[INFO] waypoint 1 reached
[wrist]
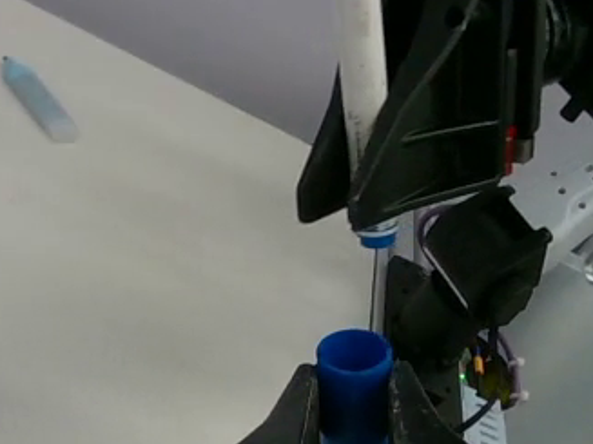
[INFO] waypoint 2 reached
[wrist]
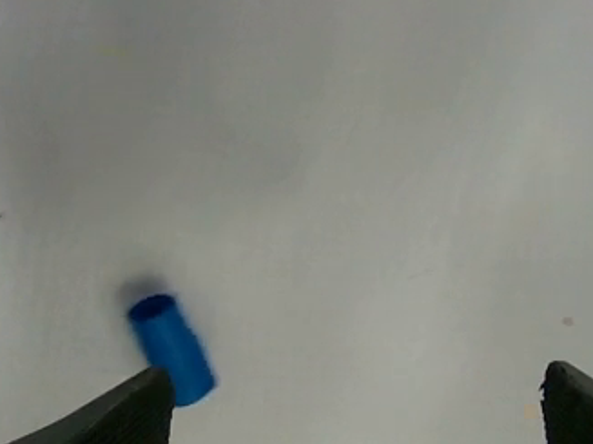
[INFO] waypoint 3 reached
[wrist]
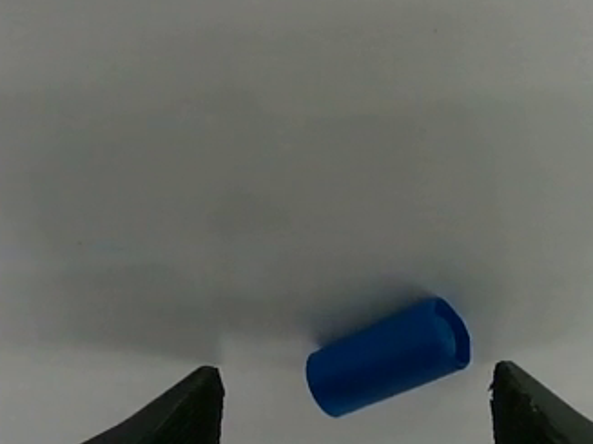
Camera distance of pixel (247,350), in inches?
6.1 in
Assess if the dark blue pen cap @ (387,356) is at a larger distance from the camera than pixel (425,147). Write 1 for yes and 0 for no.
1
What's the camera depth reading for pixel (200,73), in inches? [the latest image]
4.4 in
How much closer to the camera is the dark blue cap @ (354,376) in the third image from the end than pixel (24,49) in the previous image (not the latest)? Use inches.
1.7 in
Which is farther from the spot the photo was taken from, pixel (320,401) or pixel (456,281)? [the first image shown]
pixel (456,281)
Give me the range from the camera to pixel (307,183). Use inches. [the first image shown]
9.3 in
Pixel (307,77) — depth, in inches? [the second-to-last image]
7.7 in
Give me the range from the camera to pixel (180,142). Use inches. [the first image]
26.5 in
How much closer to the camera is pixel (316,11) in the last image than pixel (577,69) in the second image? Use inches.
4.7 in
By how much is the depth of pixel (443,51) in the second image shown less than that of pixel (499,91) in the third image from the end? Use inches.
2.1 in
